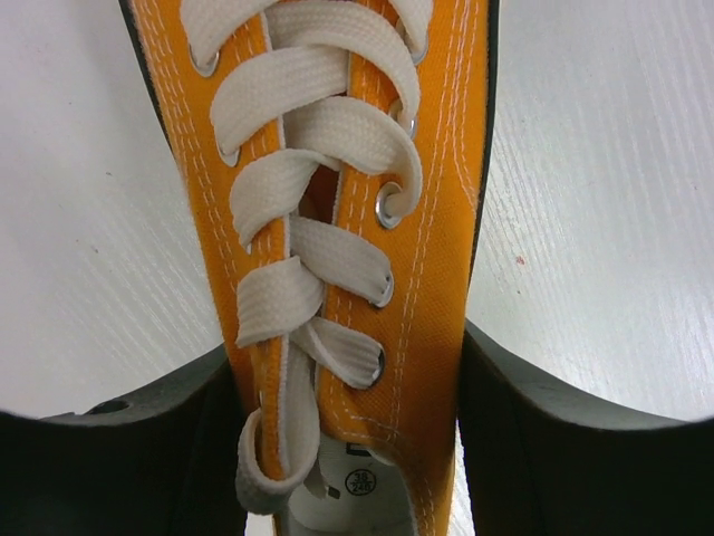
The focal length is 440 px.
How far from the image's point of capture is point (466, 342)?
0.103m

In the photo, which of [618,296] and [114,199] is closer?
[114,199]

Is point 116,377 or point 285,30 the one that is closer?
point 285,30

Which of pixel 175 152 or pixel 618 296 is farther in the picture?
pixel 618 296

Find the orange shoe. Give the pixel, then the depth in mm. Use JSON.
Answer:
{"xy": [431, 225], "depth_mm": 88}

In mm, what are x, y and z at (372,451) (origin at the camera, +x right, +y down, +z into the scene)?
(2, 37, 89)

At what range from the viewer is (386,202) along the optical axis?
82 millimetres

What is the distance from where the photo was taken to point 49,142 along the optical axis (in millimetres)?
127

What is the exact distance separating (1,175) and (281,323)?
117 mm

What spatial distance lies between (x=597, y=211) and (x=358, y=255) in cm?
10.3

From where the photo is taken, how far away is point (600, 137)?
13.6 cm

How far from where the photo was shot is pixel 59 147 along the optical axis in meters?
0.128

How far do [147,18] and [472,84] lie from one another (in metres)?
0.062

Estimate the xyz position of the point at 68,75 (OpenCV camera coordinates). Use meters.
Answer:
(-0.083, -0.054, 0.121)

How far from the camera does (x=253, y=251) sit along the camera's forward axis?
0.077 meters

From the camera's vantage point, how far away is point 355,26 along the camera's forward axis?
2.87 inches

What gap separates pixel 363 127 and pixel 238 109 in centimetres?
2.1

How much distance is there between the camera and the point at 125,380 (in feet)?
0.514
